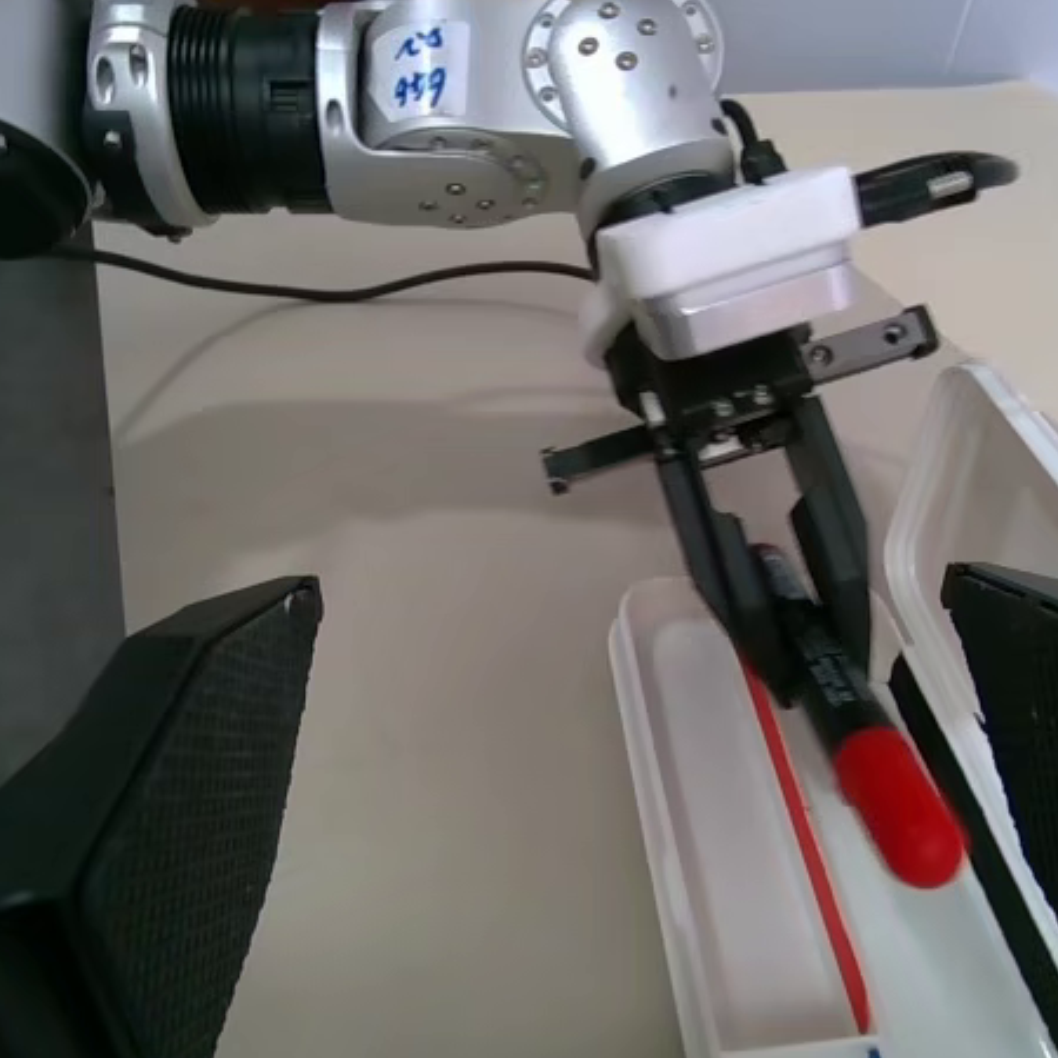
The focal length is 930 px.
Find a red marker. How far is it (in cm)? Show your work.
Position in the image: (889, 788)
Edges: (776, 601), (945, 883)
Size in the image = sqrt((945 - 776)**2 + (883 - 601)**2) = 329 px
True size ~ 7.9 cm
Depth = focal length * true size / size in the image = 930 * 7.9 / 329 = 22.3 cm
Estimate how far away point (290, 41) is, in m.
0.246
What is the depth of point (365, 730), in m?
0.263
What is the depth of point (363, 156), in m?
0.251
